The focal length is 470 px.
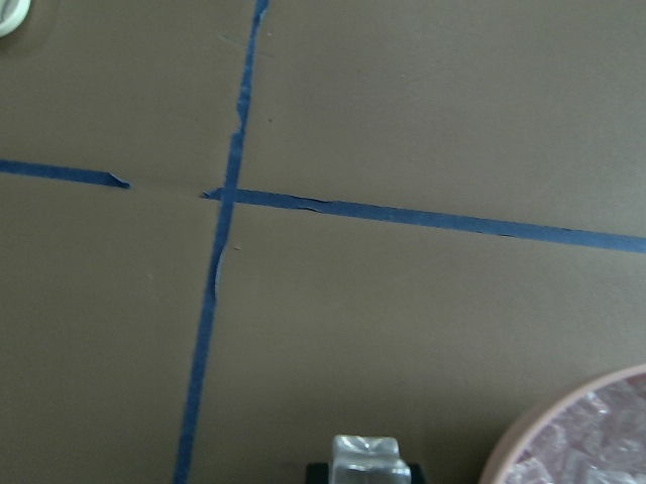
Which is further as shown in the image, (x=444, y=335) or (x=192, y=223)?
(x=192, y=223)

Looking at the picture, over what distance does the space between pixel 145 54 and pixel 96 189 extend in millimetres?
109

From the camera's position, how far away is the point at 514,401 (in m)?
0.292

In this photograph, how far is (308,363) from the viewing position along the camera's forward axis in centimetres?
31.0

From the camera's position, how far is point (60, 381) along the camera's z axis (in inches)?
12.94

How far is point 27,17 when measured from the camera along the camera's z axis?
1.211 feet

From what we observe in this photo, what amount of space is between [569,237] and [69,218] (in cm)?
34.9

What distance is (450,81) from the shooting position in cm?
32.4

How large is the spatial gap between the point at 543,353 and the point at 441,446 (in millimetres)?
87

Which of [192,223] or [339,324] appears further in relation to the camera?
[192,223]

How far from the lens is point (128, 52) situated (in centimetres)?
35.6

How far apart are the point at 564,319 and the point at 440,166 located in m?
0.126

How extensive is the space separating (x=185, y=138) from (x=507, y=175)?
0.227m

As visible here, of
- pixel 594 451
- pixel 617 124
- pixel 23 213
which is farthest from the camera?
pixel 23 213

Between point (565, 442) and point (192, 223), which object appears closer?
point (565, 442)

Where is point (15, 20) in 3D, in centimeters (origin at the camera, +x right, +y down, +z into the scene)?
(-24.7, -17.6, 37.1)

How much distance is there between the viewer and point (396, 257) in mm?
312

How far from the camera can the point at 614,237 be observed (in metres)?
0.298

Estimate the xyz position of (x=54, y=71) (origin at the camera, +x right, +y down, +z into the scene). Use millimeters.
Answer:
(-208, -131, 359)

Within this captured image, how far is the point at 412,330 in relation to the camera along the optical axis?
0.305 m

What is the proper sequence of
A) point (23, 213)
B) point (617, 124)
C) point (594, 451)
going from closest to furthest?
point (594, 451)
point (617, 124)
point (23, 213)

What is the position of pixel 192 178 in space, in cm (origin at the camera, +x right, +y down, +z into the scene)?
(-9.5, -4.4, 33.6)

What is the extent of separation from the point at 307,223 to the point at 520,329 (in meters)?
0.155
